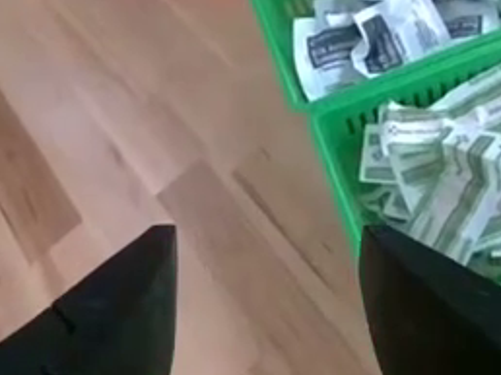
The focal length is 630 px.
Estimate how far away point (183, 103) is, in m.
0.413
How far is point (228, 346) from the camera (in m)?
0.329
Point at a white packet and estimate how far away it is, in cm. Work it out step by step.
Pixel: (325, 39)
Opposite edges: (294, 58), (350, 56)
Apparent span = sqrt((350 - 294)^2 + (58 - 56)^2) = 56 px
Actual span ≈ 3.0 cm
Depth = focal length * actual span / apparent span = 630 * 3.0 / 56 = 33.8 cm
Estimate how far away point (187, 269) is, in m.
0.356
